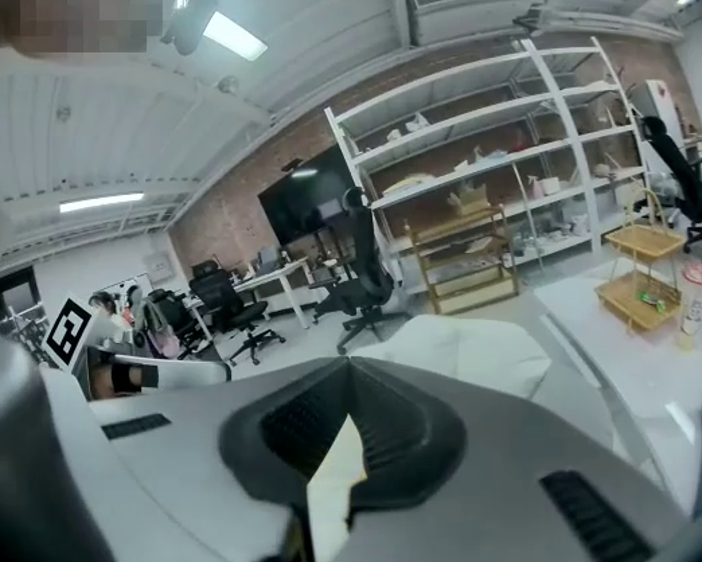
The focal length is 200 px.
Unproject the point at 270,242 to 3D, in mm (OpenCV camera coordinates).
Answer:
(-1235, -576, 2966)

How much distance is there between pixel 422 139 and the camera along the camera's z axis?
4.868 feet

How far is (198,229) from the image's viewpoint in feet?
10.977

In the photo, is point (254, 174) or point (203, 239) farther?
point (203, 239)

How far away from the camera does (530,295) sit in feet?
4.071

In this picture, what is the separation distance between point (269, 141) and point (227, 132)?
2.131 ft

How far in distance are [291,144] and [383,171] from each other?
4.364 ft

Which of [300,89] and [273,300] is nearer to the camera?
[300,89]

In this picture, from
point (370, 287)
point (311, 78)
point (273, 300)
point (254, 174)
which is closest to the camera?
point (370, 287)

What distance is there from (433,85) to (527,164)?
4.202ft

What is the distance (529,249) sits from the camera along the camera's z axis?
1.437 meters

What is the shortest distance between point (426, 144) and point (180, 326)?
452.5 centimetres

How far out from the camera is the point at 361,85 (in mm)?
1785

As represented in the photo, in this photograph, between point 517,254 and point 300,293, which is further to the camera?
point 300,293

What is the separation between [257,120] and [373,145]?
1.612 meters

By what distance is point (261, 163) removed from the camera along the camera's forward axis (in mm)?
2515

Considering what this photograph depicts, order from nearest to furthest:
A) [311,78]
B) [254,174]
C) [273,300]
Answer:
[311,78] < [254,174] < [273,300]

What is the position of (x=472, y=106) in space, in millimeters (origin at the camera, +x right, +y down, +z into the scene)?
(1316, -1837, 1512)

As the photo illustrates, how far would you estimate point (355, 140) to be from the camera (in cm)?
204.2

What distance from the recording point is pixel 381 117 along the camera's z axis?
1.677 metres

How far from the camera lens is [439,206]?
203.5 centimetres

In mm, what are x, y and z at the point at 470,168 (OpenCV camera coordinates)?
(973, -895, 1354)

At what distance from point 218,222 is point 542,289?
441.8cm
